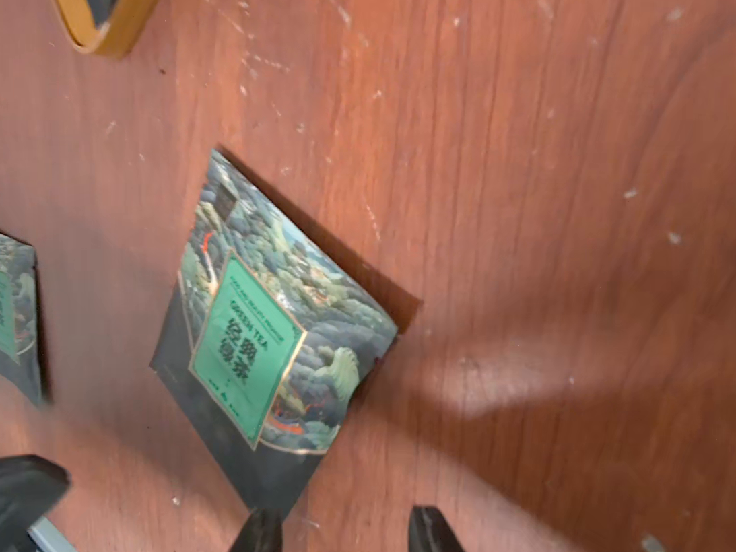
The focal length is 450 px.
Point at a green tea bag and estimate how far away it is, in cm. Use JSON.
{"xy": [3, 257], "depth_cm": 24.8}
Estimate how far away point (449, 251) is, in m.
0.102
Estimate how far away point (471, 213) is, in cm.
9.8
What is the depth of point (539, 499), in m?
0.100
